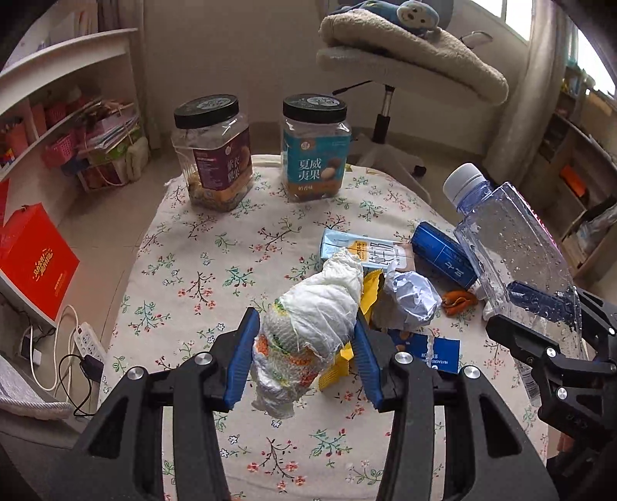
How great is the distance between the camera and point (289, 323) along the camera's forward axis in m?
0.095

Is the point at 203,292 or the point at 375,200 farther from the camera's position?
the point at 375,200

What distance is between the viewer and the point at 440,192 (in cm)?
93.4

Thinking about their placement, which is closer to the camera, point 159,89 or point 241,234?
point 241,234

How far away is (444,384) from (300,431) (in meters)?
0.175

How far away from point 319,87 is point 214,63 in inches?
20.72

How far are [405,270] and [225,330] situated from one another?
220 mm

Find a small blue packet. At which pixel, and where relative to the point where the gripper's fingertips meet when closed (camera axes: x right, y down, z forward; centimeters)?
(436, 351), offset (14.1, 6.7, 7.8)

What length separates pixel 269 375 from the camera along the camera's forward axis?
0.306 feet

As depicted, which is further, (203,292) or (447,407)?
(203,292)

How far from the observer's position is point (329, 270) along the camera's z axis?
0.110 m

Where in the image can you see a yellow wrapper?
[370,293]

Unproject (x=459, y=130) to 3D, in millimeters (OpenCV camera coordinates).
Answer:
(951, -765, 1071)

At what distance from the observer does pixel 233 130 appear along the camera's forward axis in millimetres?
284

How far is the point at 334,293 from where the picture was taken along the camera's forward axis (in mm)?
101

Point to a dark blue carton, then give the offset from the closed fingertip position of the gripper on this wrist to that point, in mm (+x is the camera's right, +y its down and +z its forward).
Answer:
(444, 254), offset (183, -36, 141)

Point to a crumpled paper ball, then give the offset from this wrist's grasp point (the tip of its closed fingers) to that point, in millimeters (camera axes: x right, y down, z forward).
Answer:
(413,297), offset (94, 1, 56)

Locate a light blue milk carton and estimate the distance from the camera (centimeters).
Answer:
(363, 250), 28.4 centimeters

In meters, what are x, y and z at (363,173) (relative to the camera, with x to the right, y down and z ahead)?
(0.119, -0.163, 0.444)

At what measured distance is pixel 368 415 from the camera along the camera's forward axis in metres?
0.192

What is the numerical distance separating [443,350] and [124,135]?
125.9 centimetres

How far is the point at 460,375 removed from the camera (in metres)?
0.063

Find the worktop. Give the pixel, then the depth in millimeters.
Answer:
(185, 246), 310 millimeters
